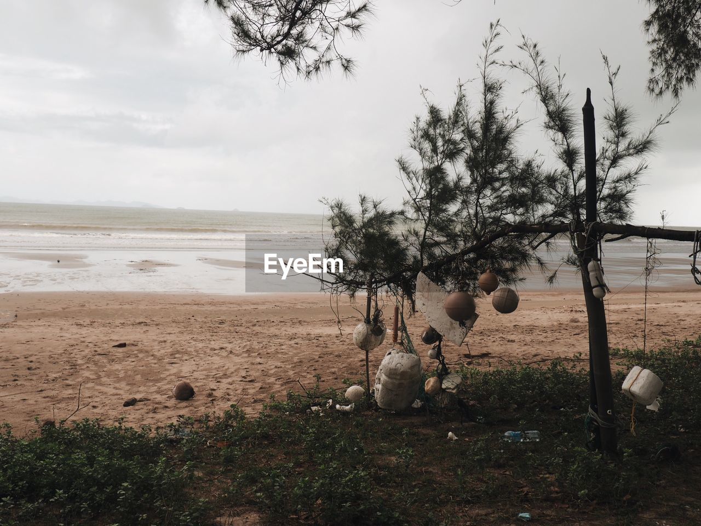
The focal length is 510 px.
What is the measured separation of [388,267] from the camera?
16.4ft

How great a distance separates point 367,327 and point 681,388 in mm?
3404

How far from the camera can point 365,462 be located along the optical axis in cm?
399

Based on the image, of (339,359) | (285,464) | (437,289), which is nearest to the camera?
(285,464)

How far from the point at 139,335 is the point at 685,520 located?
27.9ft

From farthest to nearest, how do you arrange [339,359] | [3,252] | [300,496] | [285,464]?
[3,252] > [339,359] > [285,464] > [300,496]

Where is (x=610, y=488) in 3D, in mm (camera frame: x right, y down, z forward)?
(1739, 1508, 3408)

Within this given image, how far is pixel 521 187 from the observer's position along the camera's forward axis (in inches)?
190

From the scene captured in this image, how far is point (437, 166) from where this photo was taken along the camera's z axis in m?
5.12

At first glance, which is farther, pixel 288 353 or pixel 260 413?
pixel 288 353

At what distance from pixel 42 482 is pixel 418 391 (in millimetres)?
3147

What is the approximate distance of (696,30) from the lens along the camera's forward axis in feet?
18.3

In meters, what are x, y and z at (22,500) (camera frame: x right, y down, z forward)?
(-2.04, 1.48, 3.17)

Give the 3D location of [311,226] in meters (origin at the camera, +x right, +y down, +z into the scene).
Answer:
(-4.71, -4.45, 62.19)

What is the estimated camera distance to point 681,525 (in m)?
3.04

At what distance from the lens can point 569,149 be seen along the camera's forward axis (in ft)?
15.1

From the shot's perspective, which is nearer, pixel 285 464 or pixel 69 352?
pixel 285 464

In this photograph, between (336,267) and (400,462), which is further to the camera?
(336,267)

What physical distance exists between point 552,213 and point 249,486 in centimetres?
346

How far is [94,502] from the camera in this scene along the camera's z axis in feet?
10.7

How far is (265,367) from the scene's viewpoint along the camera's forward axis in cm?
743

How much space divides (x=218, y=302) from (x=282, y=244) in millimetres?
18109

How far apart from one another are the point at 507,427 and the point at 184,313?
8384 millimetres
